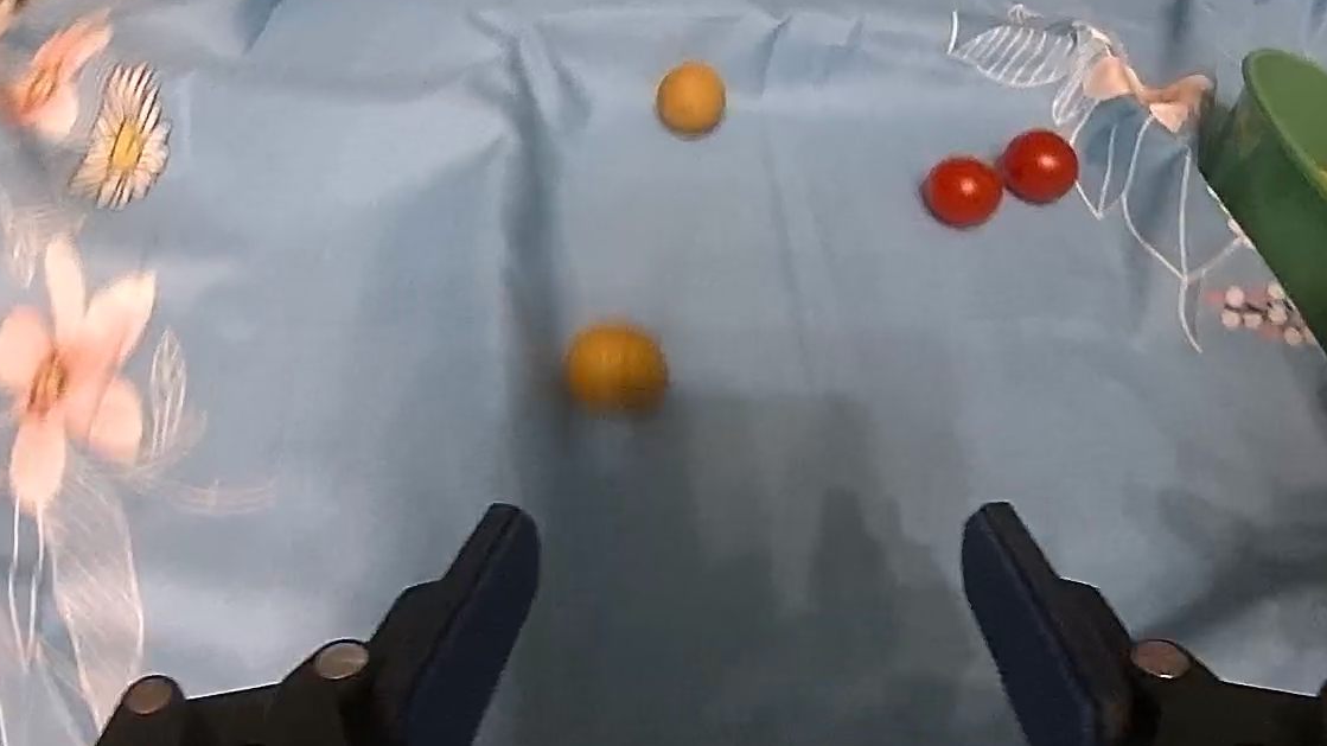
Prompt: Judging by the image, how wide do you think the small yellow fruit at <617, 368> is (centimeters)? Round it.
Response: 3

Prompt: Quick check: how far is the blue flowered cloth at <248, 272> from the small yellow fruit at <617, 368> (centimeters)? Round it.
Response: 13

